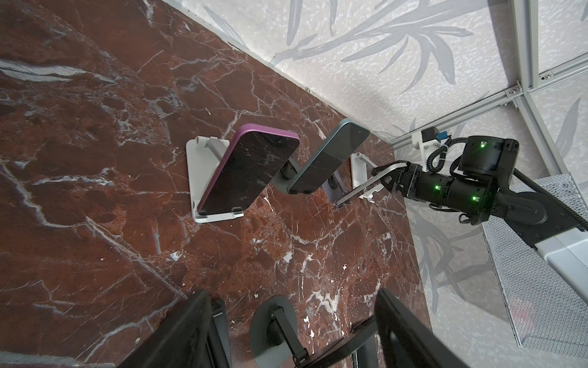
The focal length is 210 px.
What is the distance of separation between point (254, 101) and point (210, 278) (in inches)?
11.48

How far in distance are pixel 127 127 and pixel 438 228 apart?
0.862 m

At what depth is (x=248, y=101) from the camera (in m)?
0.385

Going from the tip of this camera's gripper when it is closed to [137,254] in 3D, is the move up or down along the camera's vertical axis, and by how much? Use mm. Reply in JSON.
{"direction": "down", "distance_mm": 21}

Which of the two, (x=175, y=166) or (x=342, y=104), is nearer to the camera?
(x=175, y=166)

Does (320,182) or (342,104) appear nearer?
(320,182)

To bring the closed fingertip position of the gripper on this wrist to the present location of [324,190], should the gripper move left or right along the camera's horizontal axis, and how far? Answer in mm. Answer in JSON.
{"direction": "right", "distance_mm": 72}

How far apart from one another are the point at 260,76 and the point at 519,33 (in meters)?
0.531

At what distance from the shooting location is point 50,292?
179 mm

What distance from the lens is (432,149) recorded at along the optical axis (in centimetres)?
43.0

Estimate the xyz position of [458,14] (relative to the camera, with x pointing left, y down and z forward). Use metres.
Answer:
(-0.336, -0.320, 0.418)

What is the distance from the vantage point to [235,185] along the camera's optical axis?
0.234 meters

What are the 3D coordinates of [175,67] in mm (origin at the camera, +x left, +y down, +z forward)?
(176, -162, 309)

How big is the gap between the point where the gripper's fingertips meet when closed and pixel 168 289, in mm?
208

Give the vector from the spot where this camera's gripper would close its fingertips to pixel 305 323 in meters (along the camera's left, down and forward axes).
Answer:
(-0.021, 0.165, 0.245)

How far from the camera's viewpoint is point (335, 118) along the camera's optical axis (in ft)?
1.901

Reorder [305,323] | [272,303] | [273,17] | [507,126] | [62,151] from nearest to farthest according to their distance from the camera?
[62,151] → [272,303] → [305,323] → [273,17] → [507,126]

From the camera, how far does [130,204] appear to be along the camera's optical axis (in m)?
0.231

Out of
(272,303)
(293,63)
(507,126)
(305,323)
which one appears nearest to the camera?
(272,303)

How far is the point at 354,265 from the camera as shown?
0.464m

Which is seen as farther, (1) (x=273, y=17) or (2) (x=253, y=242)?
(1) (x=273, y=17)

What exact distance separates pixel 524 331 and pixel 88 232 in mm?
846

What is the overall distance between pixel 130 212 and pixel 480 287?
86.7 cm

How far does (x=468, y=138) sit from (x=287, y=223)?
35.2cm

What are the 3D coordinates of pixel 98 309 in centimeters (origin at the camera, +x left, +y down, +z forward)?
(18.4, 11.2, 19.5)

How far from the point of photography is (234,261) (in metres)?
0.291

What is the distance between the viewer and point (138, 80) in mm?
271
